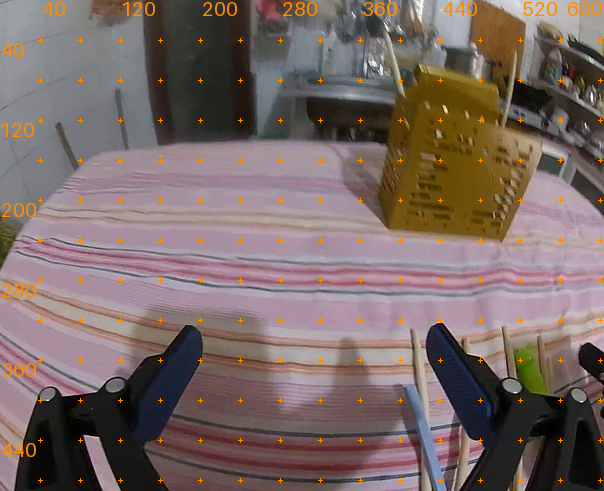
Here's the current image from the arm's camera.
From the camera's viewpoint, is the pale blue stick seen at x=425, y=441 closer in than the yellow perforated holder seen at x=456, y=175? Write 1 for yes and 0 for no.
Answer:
1
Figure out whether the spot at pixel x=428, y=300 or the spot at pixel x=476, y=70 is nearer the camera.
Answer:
the spot at pixel x=428, y=300
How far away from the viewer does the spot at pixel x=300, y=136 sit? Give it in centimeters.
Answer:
115.9 cm
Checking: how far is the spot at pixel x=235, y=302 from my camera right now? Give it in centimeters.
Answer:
20.1 cm
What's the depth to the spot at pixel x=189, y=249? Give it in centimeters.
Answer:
24.1 cm
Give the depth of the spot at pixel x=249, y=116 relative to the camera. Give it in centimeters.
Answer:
147.1 cm
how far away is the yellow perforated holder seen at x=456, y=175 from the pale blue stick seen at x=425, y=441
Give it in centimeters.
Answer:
22.2 cm
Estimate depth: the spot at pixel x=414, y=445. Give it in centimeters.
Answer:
12.2 cm
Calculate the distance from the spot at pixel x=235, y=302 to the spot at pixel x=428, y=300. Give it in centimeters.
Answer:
15.1 cm
